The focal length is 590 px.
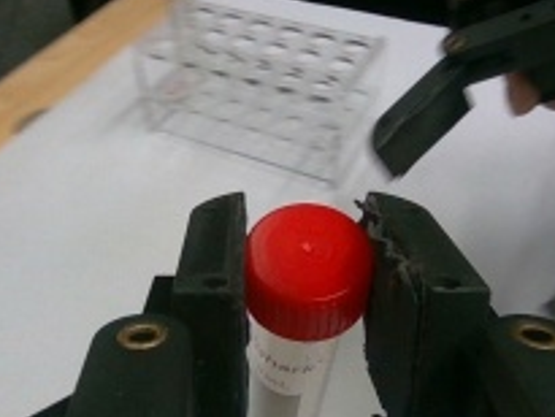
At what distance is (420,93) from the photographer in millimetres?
208

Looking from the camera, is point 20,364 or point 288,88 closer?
point 20,364

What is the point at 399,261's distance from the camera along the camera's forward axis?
82 millimetres

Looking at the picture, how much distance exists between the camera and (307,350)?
94 mm

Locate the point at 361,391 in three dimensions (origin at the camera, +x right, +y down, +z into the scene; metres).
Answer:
(0.042, 0.092, 0.293)

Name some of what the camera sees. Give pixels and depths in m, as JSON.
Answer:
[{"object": "red-capped tube", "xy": [299, 318], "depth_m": 0.087}]

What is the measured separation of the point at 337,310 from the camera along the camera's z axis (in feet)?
0.29

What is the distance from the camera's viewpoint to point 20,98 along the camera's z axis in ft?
1.70

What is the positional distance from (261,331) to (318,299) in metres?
0.01

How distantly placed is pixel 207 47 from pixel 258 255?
33.6cm

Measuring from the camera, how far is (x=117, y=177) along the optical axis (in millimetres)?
411

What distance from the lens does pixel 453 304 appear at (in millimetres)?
73

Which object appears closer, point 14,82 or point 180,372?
point 180,372

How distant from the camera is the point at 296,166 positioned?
0.41 meters

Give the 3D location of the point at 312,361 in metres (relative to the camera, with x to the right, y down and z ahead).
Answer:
(0.006, 0.025, 0.097)

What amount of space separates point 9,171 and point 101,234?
10.2cm

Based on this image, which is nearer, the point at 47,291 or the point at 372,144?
the point at 372,144

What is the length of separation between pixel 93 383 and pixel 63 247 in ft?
1.06
